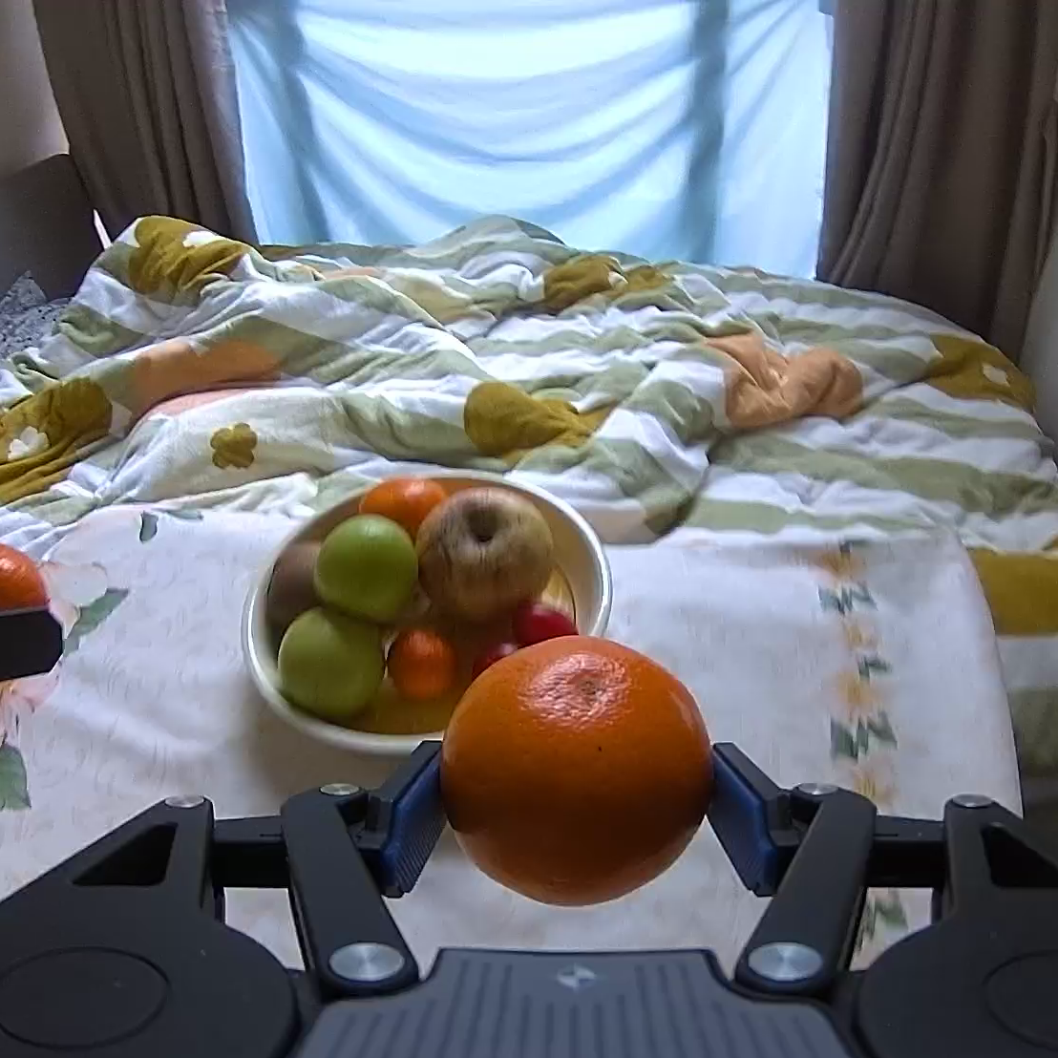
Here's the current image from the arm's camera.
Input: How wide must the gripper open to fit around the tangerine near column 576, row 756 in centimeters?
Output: 4.7
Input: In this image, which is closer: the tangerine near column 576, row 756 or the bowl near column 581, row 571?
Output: tangerine
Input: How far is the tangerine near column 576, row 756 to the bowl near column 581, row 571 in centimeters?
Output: 27.9
